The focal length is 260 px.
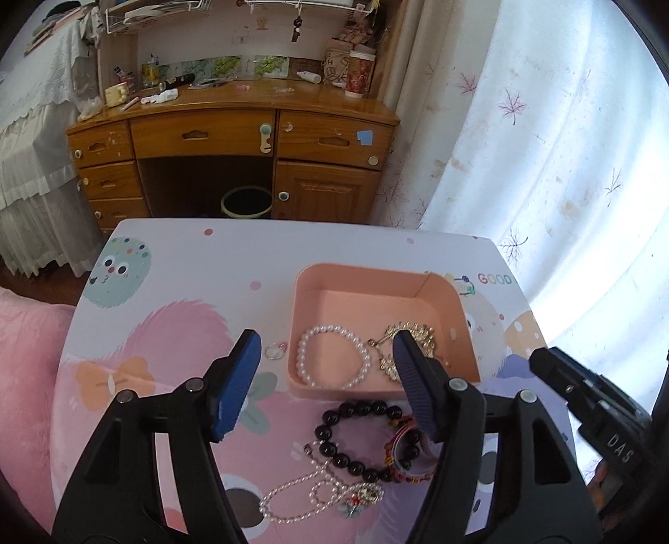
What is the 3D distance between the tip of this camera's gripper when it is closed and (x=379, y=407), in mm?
132

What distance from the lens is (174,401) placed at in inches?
2.41

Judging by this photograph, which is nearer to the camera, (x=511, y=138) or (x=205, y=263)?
(x=205, y=263)

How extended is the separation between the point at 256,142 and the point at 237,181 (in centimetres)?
46.7

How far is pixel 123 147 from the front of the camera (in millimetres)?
592

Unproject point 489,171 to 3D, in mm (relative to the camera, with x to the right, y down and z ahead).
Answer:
(309, -174, 399)

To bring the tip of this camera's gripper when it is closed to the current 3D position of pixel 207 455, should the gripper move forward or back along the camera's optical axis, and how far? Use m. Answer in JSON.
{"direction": "back", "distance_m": 0.085}

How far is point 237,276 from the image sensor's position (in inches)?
11.44

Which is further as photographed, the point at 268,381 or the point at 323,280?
the point at 323,280

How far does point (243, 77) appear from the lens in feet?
2.805

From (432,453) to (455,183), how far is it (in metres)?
0.447

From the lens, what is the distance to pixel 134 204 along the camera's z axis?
0.764 meters

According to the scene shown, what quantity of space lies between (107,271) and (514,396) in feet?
1.822

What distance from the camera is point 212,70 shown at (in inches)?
33.86

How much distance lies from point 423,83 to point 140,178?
3.159 ft

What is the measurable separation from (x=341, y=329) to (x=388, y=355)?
57mm

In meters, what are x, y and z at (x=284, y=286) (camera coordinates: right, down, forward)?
(-0.050, 0.027, 0.294)

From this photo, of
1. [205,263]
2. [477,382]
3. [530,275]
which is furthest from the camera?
[530,275]

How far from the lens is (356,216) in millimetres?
911

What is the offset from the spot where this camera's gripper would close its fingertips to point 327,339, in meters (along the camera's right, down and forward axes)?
(-0.001, 0.043, 0.124)

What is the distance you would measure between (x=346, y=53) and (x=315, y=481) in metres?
1.192

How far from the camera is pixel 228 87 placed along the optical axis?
69.0 cm

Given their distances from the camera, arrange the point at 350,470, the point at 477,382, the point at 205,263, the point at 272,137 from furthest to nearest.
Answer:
the point at 272,137 > the point at 205,263 > the point at 477,382 > the point at 350,470

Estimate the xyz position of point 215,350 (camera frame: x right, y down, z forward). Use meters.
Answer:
(-0.112, 0.087, 0.227)

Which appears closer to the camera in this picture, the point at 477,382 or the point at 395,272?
the point at 477,382

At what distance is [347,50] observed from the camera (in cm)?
78.7

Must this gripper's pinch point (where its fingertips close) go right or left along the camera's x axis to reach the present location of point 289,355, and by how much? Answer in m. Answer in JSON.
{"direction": "left", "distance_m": 0.030}
